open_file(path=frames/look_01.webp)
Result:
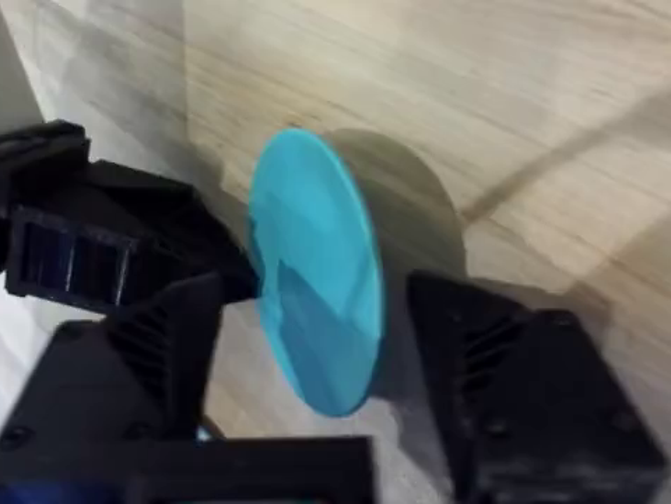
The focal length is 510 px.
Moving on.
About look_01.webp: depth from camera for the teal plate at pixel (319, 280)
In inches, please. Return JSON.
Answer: {"result_in": 7.7}
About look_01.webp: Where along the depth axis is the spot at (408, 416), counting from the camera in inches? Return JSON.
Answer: {"result_in": 8.6}
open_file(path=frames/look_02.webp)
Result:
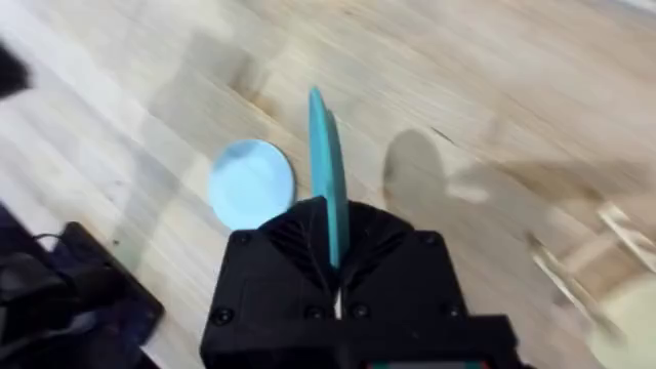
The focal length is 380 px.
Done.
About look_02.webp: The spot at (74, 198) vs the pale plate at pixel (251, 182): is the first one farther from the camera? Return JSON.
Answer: {"result": true}
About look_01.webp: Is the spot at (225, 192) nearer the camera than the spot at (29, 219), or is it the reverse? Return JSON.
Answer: {"result": "spot at (29, 219)"}
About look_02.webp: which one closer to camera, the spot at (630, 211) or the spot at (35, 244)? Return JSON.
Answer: {"result": "spot at (630, 211)"}
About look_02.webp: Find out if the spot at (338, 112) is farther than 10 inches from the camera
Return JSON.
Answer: {"result": true}
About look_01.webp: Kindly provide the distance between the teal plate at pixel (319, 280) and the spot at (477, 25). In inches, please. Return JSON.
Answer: {"result_in": 4.3}
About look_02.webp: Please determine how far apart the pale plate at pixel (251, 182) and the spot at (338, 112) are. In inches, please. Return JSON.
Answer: {"result_in": 5.3}
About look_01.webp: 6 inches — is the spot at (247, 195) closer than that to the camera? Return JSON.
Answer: {"result": false}
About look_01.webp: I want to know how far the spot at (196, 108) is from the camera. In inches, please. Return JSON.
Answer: {"result_in": 10.7}
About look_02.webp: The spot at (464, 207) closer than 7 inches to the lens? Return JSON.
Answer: {"result": false}
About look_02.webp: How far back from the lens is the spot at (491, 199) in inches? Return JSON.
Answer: {"result_in": 14.7}
